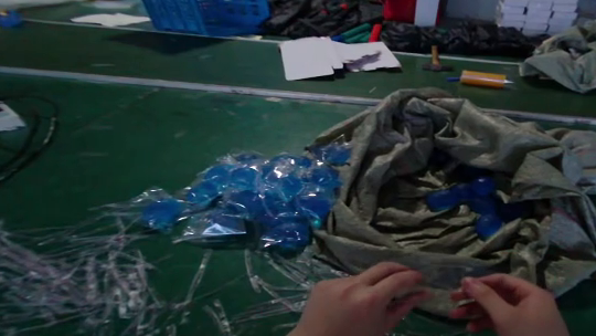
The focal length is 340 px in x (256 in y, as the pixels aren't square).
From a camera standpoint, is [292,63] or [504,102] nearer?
[504,102]

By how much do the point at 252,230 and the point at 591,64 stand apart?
1.358 meters

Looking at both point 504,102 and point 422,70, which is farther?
point 422,70

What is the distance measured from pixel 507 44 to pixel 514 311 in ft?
5.655

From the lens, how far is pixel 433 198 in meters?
0.595

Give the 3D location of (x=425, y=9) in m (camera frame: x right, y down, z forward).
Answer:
(0.711, -1.194, 1.885)

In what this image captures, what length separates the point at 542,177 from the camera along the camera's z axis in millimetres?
450

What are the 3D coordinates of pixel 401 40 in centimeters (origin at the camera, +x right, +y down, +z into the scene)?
(44.8, -74.9, 148.7)

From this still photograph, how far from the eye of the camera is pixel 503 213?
52.9 centimetres

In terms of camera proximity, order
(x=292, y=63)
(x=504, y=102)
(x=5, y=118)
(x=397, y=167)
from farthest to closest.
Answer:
(x=292, y=63) > (x=504, y=102) > (x=5, y=118) > (x=397, y=167)

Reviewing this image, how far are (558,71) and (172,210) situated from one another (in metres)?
1.280

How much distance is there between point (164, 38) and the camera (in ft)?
5.626

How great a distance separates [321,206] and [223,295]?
0.697ft

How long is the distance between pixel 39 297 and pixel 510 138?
2.418ft

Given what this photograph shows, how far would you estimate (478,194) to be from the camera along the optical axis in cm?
56.9

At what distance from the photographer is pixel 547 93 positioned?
3.585 feet

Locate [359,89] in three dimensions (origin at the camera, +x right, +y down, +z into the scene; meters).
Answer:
(0.198, -0.337, 1.125)

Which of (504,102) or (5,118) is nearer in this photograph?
(5,118)

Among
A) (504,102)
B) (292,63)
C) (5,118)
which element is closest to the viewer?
(5,118)

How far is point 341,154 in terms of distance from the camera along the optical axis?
0.684 metres

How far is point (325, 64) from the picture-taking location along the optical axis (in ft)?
4.179

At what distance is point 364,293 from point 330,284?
40mm

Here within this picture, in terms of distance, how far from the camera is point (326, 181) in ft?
2.009
